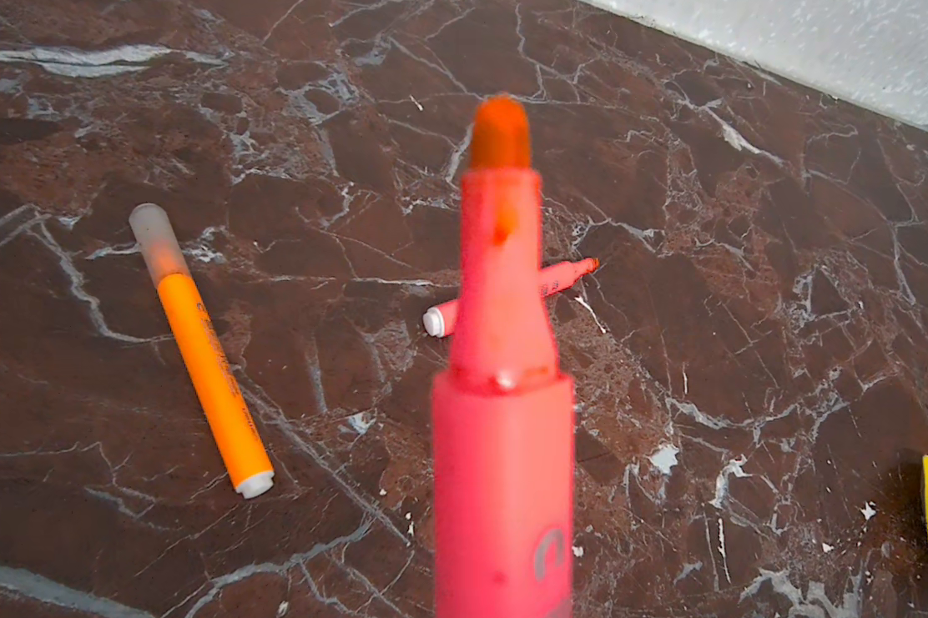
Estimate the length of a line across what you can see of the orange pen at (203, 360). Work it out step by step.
Physical span ≈ 13.5 cm
Opposite edges: (138, 206), (260, 494)
Span in pixels = √((260 - 138)² + (494 - 206)²) = 313 px
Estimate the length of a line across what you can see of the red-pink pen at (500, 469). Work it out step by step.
Physical span ≈ 1.4 cm
Opposite edges: (434, 469), (572, 469)
Span in pixels = 572 - 434 = 138 px
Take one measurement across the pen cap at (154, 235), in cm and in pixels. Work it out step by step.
Physical span ≈ 3.4 cm
Opposite edges: (142, 204), (170, 274)
Span in pixels = √((170 - 142)² + (274 - 204)²) = 75 px
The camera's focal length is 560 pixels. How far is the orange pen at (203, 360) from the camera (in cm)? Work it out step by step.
Depth = focal length · physical span / span in pixels = 560 · 13.5 / 313 = 24.2 cm
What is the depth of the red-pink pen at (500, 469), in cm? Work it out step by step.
Depth = focal length · physical span / span in pixels = 560 · 1.4 / 138 = 5.7 cm
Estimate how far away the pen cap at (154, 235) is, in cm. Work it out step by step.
Depth = focal length · physical span / span in pixels = 560 · 3.4 / 75 = 25.4 cm
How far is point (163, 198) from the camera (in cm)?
27.5
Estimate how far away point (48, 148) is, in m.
0.264
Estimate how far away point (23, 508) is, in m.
0.209
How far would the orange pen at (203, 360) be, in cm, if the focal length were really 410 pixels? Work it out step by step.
Depth = focal length · physical span / span in pixels = 410 · 13.5 / 313 = 17.7 cm
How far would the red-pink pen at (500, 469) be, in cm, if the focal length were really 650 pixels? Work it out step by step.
Depth = focal length · physical span / span in pixels = 650 · 1.4 / 138 = 6.6 cm
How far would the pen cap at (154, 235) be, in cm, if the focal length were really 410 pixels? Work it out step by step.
Depth = focal length · physical span / span in pixels = 410 · 3.4 / 75 = 18.6 cm
